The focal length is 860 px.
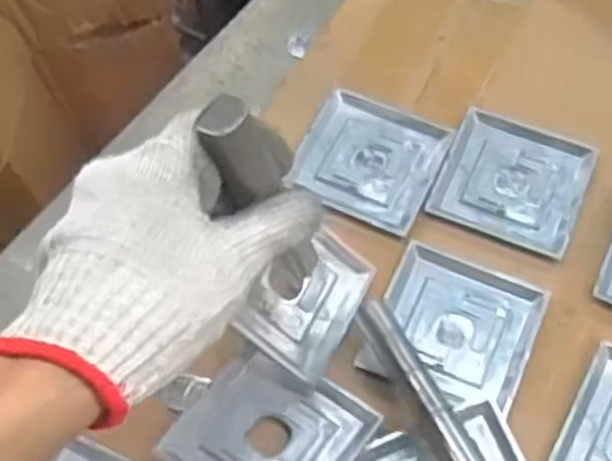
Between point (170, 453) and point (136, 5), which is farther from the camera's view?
point (136, 5)

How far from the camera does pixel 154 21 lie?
0.749m

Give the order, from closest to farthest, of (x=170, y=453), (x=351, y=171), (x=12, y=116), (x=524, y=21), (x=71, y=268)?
1. (x=71, y=268)
2. (x=170, y=453)
3. (x=351, y=171)
4. (x=524, y=21)
5. (x=12, y=116)

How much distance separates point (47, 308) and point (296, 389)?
0.176m

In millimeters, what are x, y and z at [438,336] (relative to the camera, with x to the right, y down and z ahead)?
(77, 62, 497)

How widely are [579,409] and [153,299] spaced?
257 mm

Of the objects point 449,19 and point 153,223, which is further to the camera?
point 449,19

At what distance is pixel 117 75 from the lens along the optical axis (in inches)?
30.77

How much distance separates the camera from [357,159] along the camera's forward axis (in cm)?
56.4

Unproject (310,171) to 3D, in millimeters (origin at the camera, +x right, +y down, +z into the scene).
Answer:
(3, -38, 556)

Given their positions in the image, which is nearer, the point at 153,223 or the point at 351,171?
the point at 153,223

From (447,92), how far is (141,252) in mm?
311

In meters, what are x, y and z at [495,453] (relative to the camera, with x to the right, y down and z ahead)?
(0.101, 0.118, 0.451)

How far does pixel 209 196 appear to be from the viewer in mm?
383

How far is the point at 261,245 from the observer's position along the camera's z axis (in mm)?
385

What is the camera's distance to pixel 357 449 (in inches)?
17.98

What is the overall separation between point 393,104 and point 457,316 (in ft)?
0.540

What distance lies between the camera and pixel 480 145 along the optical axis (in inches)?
22.17

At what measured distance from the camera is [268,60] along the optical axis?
2.012ft

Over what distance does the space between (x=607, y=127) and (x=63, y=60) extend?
461 mm

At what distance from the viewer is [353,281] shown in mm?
510

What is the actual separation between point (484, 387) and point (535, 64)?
247mm

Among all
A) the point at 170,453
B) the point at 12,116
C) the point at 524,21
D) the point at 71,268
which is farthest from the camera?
the point at 12,116
